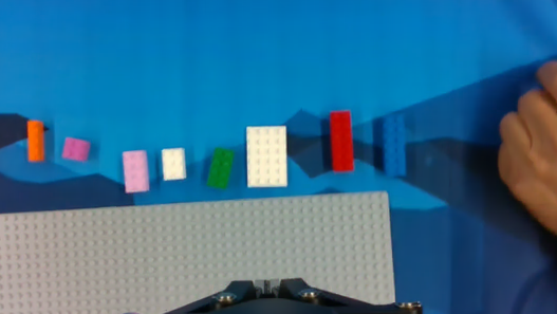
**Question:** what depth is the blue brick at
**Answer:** about 38.2cm

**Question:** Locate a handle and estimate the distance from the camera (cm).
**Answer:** not found

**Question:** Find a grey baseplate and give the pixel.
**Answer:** (163, 248)

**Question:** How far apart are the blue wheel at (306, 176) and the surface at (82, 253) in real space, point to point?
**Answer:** not in the image

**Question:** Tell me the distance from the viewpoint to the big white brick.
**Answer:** about 38.8cm

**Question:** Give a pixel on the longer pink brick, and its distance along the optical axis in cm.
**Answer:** (136, 171), 38.4cm

